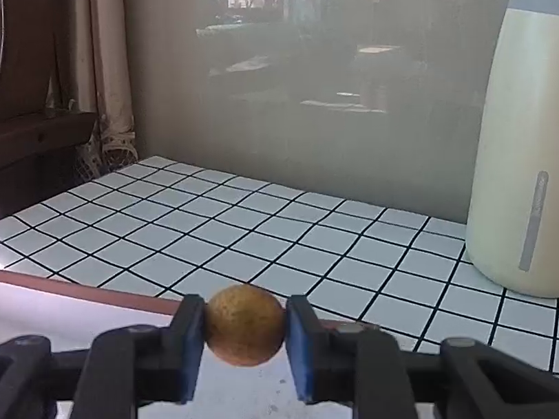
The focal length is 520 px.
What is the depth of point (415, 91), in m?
0.50
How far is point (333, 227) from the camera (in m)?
0.48
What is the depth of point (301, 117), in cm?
58.5
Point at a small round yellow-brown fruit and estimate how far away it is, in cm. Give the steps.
Location: (244, 319)
Endpoints: (245, 285), (245, 366)
Apparent span = 366 - 285 = 81 px
Real span ≈ 2.1 cm
Depth = focal length * real span / apparent span = 520 * 2.1 / 81 = 13.5 cm
